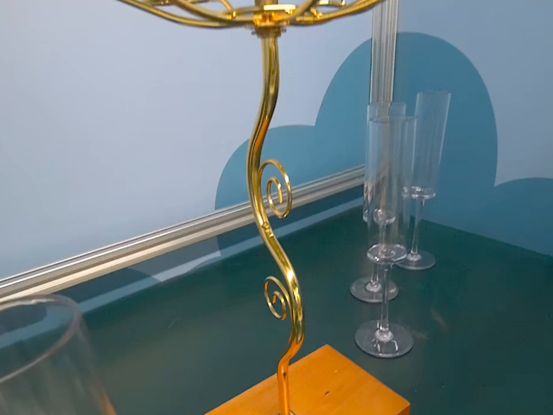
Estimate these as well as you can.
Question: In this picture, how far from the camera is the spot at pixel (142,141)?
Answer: Estimated at 595 millimeters.

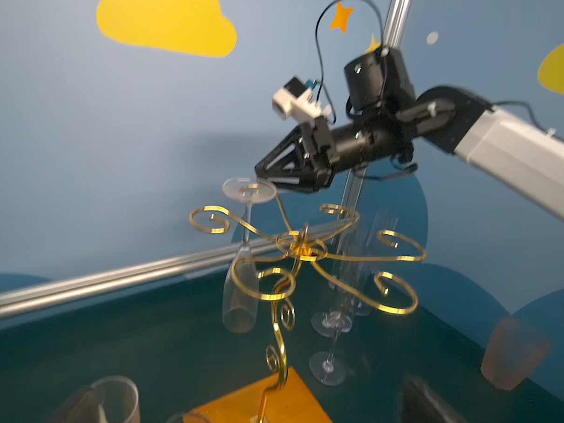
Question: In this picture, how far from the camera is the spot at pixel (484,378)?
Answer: Estimated at 672 millimeters.

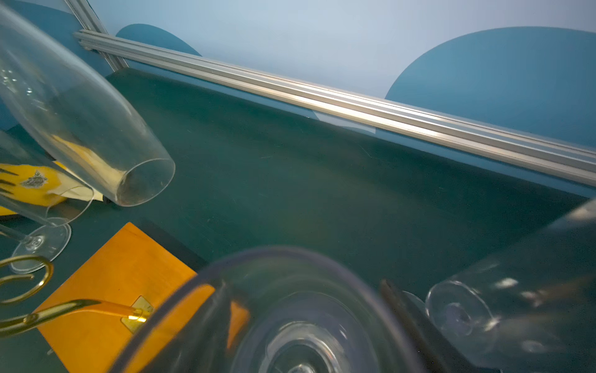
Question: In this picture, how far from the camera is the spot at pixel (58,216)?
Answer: Estimated at 328 millimeters.

